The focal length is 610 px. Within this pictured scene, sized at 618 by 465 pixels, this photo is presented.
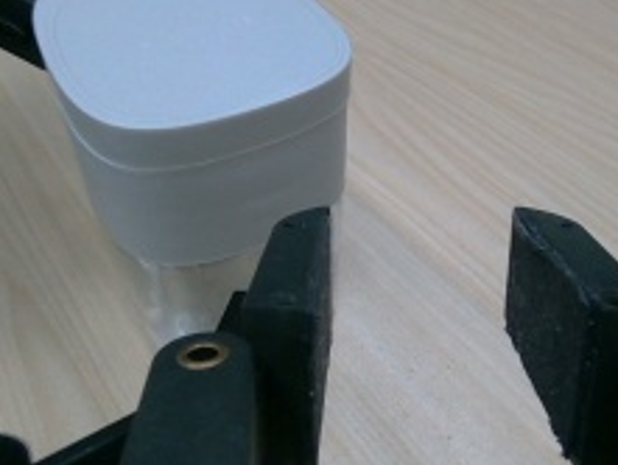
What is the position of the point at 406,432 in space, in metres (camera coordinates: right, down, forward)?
(0.034, 0.069, 0.208)

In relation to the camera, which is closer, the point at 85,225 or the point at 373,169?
the point at 85,225

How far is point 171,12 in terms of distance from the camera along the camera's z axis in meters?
0.17

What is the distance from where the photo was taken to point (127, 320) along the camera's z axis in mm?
239

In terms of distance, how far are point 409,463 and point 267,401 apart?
141 millimetres

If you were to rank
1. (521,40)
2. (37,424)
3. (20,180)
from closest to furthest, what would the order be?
(37,424), (20,180), (521,40)

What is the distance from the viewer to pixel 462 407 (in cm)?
21.4

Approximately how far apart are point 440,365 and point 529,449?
42mm

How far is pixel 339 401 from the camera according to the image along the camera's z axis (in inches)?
8.50

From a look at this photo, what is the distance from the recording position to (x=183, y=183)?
0.15m

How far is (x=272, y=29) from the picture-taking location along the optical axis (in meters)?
0.17

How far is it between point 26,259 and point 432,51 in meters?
0.25

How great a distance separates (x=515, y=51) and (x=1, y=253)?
0.30 meters

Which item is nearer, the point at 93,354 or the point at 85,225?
the point at 93,354

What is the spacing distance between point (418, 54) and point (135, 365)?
0.25 metres

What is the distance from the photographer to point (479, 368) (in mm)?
224

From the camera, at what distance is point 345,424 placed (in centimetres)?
21.0

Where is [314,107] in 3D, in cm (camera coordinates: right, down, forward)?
(0.2, -3.1, 15.2)

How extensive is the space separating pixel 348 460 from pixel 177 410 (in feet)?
0.50

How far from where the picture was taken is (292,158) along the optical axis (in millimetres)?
158

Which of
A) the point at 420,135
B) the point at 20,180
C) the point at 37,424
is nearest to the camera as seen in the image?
the point at 37,424

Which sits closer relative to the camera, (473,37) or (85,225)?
(85,225)

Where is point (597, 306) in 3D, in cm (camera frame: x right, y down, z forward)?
(3.4, 0.9, 7.0)
